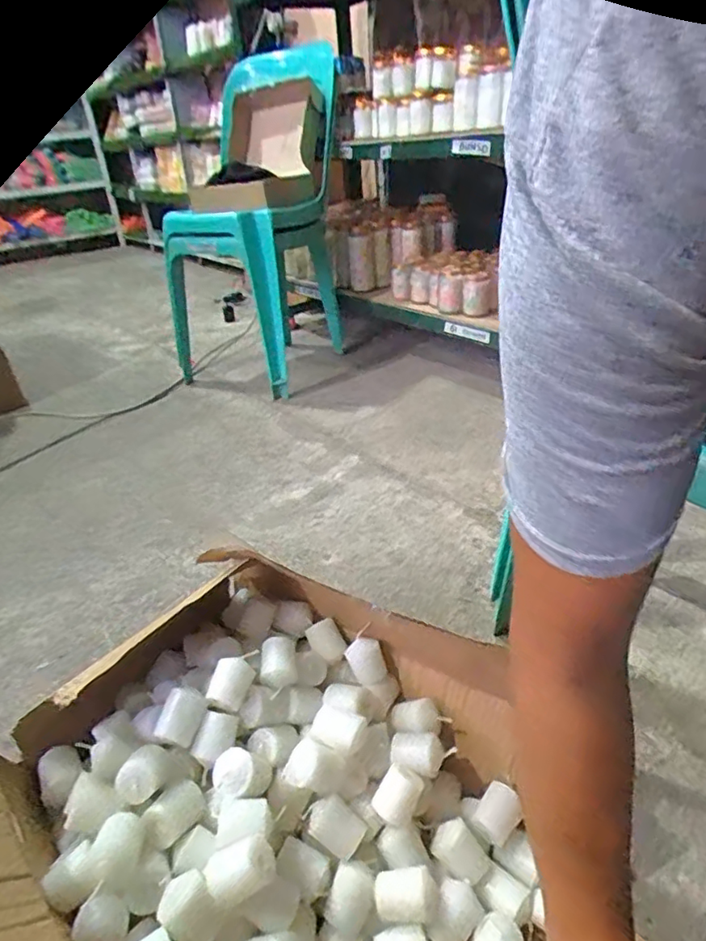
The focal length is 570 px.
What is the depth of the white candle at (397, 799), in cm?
51.5
